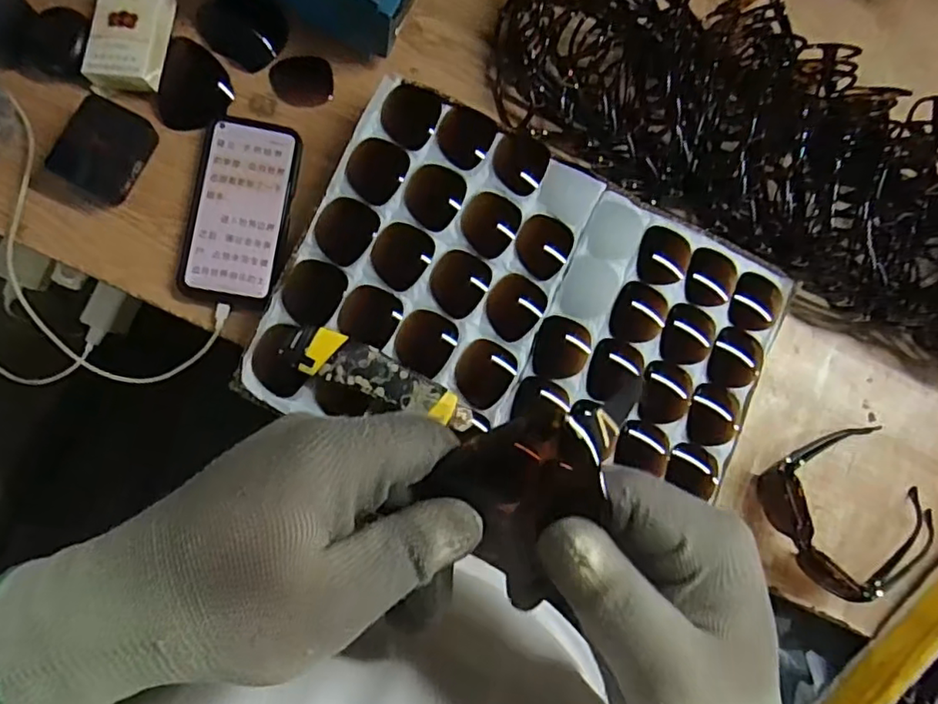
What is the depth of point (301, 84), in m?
0.554
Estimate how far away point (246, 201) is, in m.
0.526
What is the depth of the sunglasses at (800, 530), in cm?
57.4
